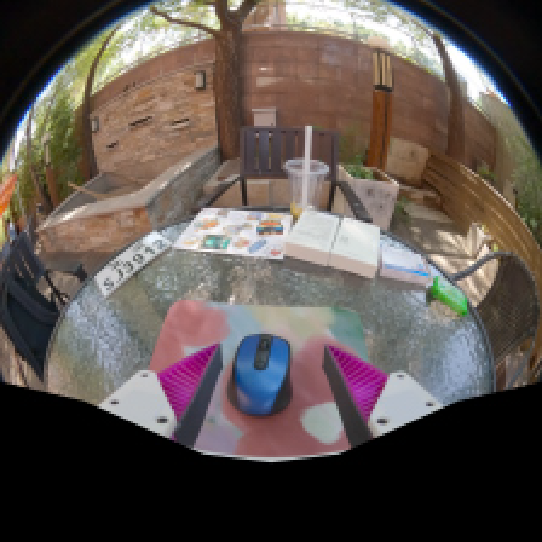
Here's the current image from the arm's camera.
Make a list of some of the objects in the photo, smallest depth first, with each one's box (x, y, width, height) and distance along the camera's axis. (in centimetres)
colorful mouse pad: [150, 300, 218, 157], 16.4 cm
blue computer mouse: [227, 334, 66, 82], 17.1 cm
white box: [380, 247, 51, 39], 29.8 cm
white box: [329, 218, 51, 60], 32.3 cm
white box: [286, 208, 55, 58], 34.3 cm
white license plate: [94, 232, 78, 66], 35.9 cm
clear plastic cup: [283, 157, 46, 63], 39.2 cm
printed paper menu: [174, 208, 119, 51], 40.4 cm
dark patio chair: [194, 126, 179, 97], 91.4 cm
stone planter box: [331, 165, 68, 65], 135.5 cm
stone planter box: [36, 145, 184, 109], 153.9 cm

